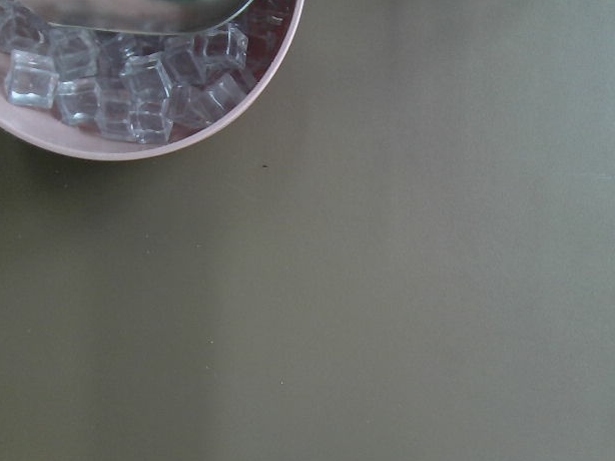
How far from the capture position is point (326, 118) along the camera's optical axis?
0.331 m

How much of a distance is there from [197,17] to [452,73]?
18.6 cm

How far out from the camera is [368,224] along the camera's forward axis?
33.6 centimetres

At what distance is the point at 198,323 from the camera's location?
13.29 inches

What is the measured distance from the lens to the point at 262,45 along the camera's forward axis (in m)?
0.277

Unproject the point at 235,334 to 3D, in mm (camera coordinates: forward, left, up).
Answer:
(338, 52, -76)

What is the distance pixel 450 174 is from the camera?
335mm

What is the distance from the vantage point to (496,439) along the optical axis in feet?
1.130

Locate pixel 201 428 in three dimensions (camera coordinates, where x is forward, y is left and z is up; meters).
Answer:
(0.341, 0.078, -0.146)

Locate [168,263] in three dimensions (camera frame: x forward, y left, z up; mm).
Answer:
(335, 100, -23)

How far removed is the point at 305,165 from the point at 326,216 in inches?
1.55

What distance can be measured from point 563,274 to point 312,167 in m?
0.201

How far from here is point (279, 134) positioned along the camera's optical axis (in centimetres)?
33.1

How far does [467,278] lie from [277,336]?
145 millimetres

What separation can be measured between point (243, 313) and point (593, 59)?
0.313m

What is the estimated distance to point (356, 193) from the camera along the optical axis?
334 mm

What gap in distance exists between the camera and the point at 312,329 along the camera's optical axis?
0.339m

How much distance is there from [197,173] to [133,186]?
0.153 feet
